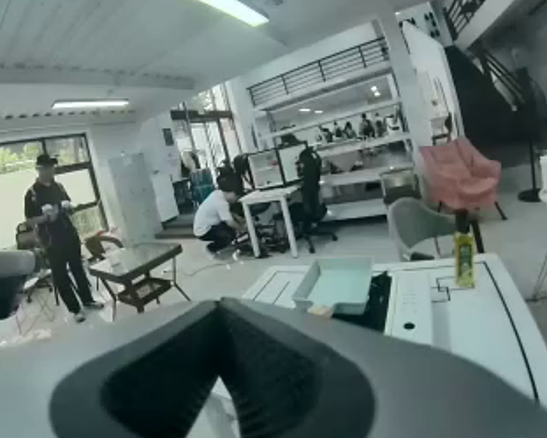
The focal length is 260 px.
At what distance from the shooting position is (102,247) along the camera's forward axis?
3261 millimetres

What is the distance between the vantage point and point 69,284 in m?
2.317

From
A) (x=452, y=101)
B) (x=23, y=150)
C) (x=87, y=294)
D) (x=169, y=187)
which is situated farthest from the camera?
(x=169, y=187)

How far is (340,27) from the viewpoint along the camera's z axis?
10.051 feet

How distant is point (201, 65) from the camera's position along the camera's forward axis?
11.896 feet

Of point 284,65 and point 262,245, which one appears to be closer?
point 262,245

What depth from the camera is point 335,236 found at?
3160 mm

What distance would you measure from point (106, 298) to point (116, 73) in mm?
3008

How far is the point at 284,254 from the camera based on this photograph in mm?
3124

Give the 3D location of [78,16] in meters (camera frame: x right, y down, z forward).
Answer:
(-1.655, -1.734, 1.486)

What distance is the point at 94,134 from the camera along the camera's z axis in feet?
13.066

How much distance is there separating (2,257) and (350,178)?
3.473 m

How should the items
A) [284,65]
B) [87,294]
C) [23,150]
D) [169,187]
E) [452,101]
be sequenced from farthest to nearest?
[284,65], [169,187], [452,101], [23,150], [87,294]

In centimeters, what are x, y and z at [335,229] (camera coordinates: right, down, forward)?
(77.9, 14.0, 343.8)

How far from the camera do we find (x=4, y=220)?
2984 mm

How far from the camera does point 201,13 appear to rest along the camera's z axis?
2.178 m

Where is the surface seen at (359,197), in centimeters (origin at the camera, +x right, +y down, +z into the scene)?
(124.8, -28.3, 386.4)

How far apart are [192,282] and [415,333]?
271.6 centimetres

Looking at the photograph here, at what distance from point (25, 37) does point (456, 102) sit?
6267mm

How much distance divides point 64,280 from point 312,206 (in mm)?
2765

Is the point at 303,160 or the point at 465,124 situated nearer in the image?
the point at 303,160

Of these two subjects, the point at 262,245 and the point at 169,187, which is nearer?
the point at 262,245

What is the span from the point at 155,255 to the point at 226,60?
3315 millimetres
